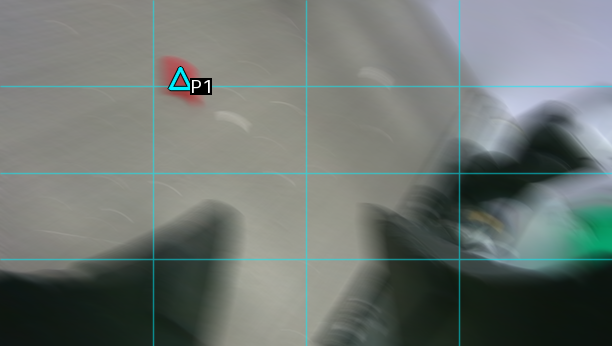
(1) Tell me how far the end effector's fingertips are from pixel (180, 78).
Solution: 0.162 metres
